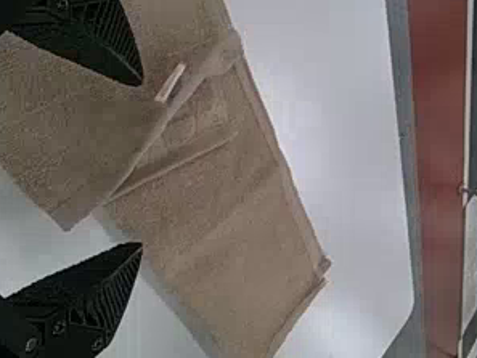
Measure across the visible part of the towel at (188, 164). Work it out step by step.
Real size ≈ 19.4 cm
Opposite edges: (53, 219), (272, 131)
Size in pixels = √((272 - 53)² + (219 - 131)²) = 236 px
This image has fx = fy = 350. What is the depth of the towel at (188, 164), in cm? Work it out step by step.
Distance = focal length · real size / size in pixels = 350 · 19.4 / 236 = 28.8 cm
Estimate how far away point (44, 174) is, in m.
0.224
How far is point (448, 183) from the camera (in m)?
2.883
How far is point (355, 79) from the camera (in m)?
0.428
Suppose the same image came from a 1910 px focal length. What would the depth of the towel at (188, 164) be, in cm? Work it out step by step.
Distance = focal length · real size / size in pixels = 1910 · 19.4 / 236 = 157.0 cm
